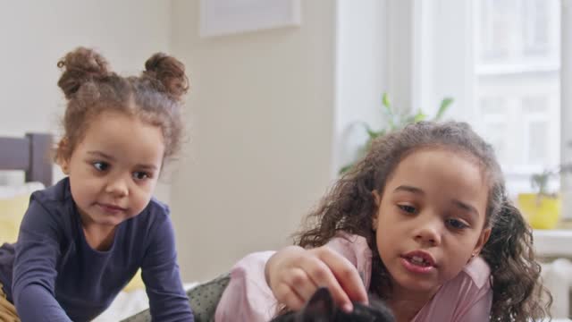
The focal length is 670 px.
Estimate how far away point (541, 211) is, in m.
2.25
